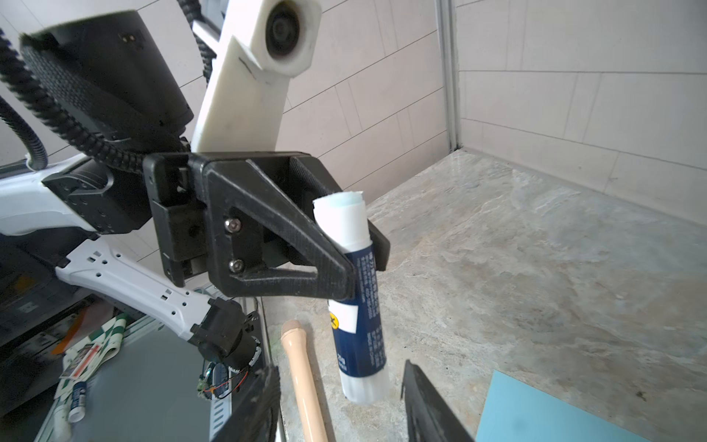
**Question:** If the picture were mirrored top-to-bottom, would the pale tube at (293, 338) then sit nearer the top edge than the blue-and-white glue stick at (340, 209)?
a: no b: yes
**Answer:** b

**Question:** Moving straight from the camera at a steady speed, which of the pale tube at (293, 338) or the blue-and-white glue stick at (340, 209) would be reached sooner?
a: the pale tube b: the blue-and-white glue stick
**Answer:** b

